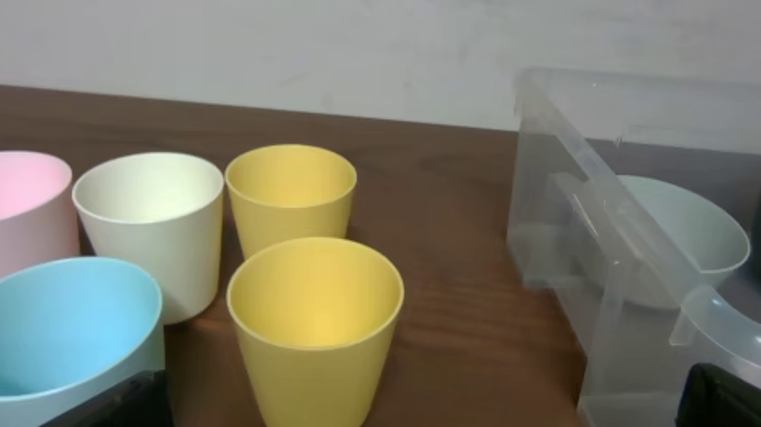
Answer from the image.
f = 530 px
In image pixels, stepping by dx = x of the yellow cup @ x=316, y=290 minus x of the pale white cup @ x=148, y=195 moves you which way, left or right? right
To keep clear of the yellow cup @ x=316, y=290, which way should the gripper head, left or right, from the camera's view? right
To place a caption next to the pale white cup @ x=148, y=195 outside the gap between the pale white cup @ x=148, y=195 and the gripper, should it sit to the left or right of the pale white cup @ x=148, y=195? left
